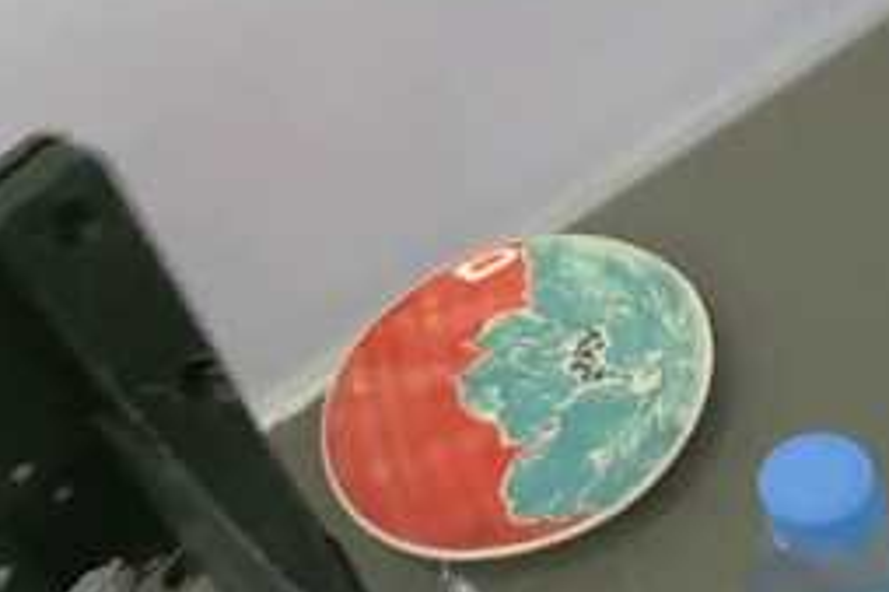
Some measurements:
If the left arm grips the patterned plate @ (530, 387) across its width and the right arm grips the blue cap @ (820, 474) the same way, which arm's gripper is open narrower, right arm or left arm? right arm
From one position equally far from both, which of the patterned plate @ (530, 387) or the blue cap @ (820, 474) would only fit entirely in the frame at a wider zoom? the patterned plate
